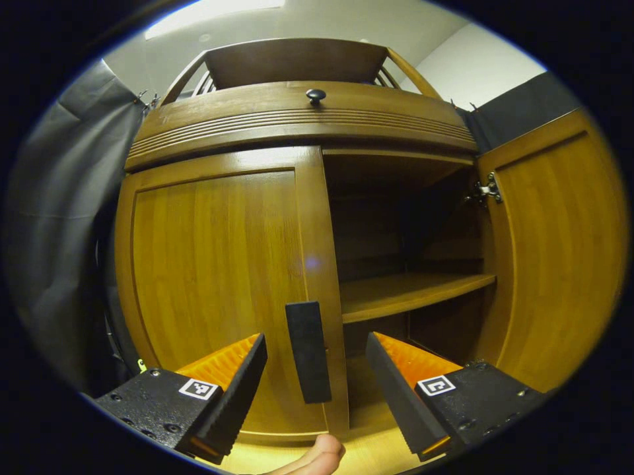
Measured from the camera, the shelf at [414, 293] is 26 cm away.
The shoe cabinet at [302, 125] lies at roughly 22 cm from the camera.
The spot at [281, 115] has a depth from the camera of 22 cm.
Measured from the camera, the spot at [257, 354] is 12 cm away.
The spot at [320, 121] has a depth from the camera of 22 cm.
